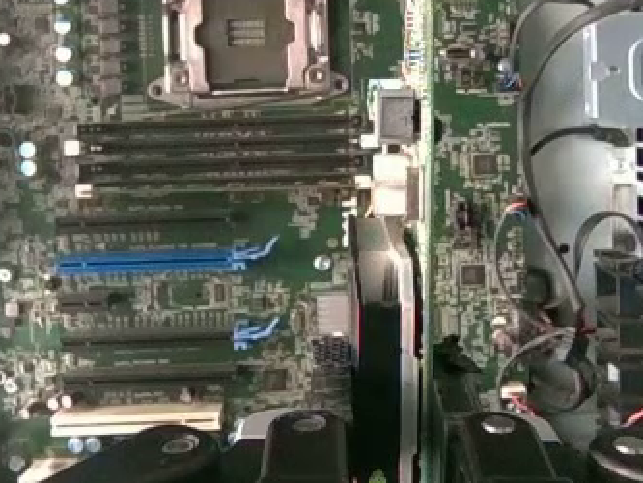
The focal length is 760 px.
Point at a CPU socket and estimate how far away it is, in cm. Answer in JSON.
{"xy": [248, 39], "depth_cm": 39.1}
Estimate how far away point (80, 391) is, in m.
0.394
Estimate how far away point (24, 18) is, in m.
0.389
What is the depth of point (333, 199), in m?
0.396
